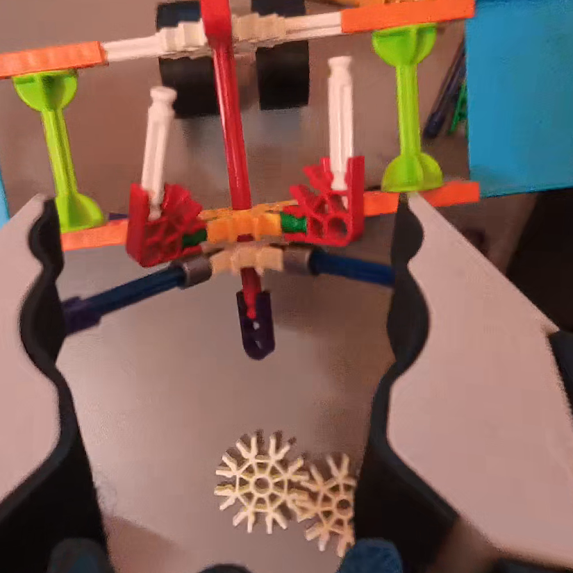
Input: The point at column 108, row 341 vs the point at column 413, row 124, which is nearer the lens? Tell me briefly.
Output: the point at column 413, row 124
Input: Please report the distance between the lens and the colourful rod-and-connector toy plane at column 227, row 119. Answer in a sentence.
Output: Its depth is about 0.158 m.
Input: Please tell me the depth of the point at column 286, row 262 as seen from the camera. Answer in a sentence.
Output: It's 0.156 m away.
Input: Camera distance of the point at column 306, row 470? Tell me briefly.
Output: Close to 0.233 m.
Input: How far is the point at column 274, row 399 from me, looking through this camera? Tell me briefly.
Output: Roughly 0.234 m from the viewpoint.
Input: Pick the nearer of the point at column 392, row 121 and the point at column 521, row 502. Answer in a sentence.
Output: The point at column 521, row 502 is nearer.
